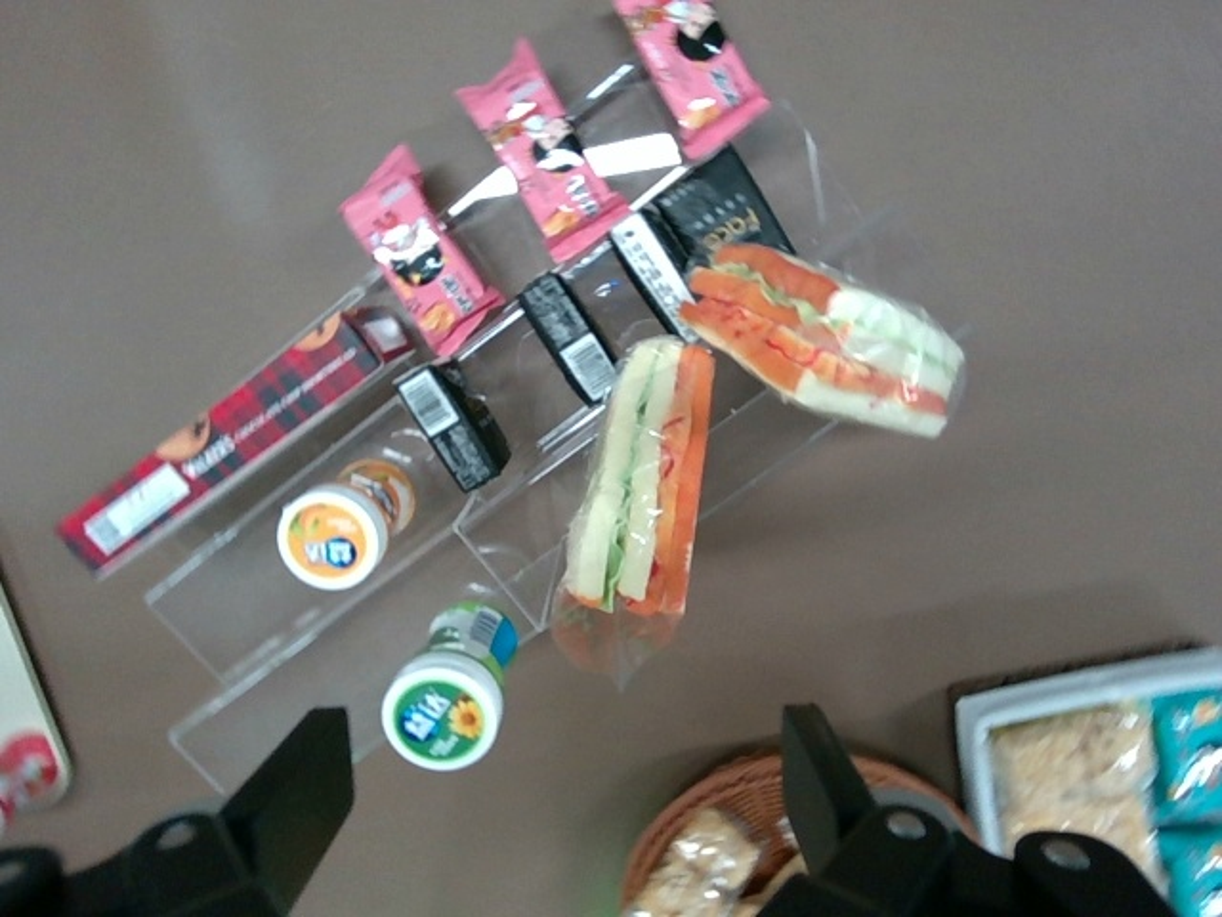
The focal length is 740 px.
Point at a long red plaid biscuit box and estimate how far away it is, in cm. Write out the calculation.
Location: (329, 363)
Edges: (74, 551), (393, 315)
Size in the image = sqrt((393 - 74)^2 + (551 - 315)^2) = 397 px
Actual size: about 24.9 cm
Depth = focal length * actual size / size in the image = 740 * 24.9 / 397 = 46.4 cm
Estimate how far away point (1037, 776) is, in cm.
53.8
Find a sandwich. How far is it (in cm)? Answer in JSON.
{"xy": [842, 352], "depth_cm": 28.5}
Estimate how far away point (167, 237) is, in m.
0.527
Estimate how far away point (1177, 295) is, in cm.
51.8
